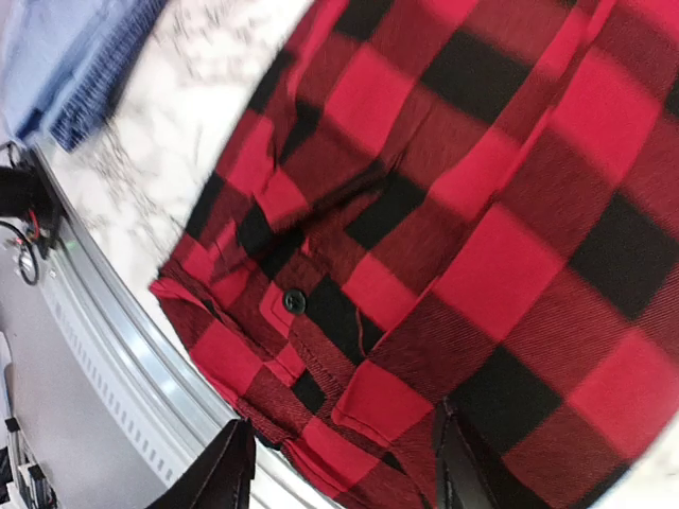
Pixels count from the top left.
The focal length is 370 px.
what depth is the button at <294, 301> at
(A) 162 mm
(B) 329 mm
(A) 162 mm
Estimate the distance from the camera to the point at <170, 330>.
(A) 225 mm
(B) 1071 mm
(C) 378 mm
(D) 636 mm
(A) 225 mm
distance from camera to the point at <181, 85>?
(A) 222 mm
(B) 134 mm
(A) 222 mm
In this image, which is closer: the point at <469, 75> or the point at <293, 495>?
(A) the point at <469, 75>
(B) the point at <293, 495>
(A) the point at <469, 75>
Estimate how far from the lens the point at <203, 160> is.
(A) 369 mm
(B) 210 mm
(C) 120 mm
(B) 210 mm
